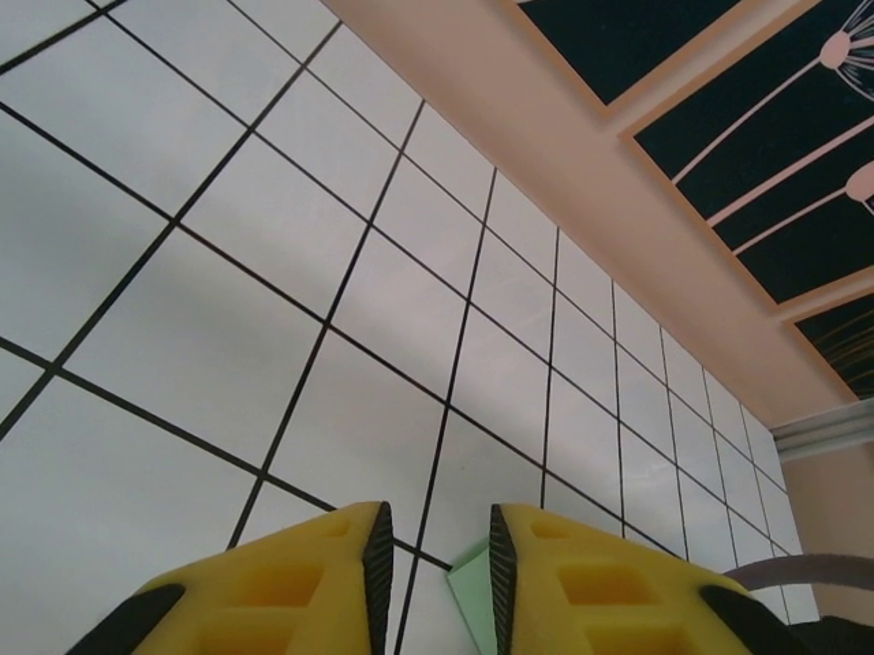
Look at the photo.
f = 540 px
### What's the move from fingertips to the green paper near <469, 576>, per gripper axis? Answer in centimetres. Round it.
2 cm right; 20 cm down; 15 cm forward.

